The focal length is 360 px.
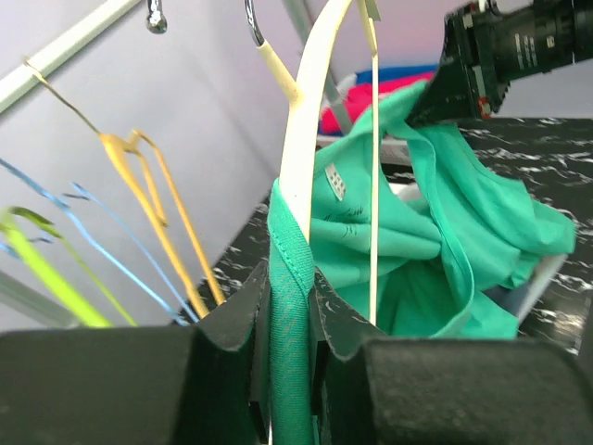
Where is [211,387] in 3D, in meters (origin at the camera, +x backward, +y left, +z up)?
(-0.047, 0.011, -0.021)

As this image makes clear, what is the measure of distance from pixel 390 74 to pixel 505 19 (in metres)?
0.636

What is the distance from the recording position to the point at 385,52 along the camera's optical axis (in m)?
0.902

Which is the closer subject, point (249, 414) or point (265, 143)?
point (249, 414)

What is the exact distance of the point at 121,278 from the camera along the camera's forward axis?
0.710 m

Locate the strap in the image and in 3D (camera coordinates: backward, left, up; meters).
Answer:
[295,307], at (-0.110, 0.001, -0.025)

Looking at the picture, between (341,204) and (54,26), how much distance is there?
621 millimetres

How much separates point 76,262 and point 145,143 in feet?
0.828

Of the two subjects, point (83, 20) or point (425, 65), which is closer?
point (83, 20)

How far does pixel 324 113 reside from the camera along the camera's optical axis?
840 mm

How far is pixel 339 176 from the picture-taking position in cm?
20.5

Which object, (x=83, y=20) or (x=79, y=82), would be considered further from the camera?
(x=79, y=82)

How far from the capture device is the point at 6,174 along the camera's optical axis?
53.9cm

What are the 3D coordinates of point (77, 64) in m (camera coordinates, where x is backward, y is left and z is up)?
(-0.581, 0.359, 0.263)

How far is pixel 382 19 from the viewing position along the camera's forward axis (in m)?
0.840

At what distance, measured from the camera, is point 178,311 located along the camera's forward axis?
828 mm

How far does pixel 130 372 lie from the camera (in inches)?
1.25

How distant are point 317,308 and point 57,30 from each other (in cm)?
69.8
